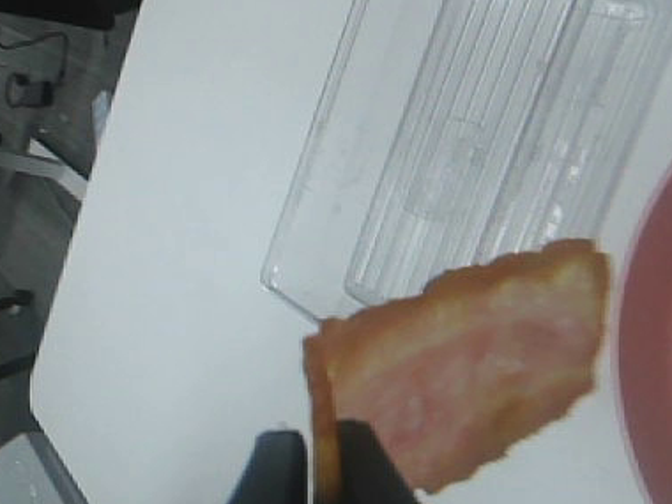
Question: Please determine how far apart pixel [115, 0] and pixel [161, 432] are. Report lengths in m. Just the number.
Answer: 1.07

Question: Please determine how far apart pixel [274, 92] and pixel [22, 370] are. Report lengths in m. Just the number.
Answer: 2.08

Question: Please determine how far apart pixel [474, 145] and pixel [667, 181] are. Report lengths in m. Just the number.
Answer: 0.12

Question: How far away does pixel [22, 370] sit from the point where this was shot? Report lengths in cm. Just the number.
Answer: 241

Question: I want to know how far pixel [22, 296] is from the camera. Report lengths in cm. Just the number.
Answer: 253

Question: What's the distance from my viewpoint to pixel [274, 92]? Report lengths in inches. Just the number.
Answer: 22

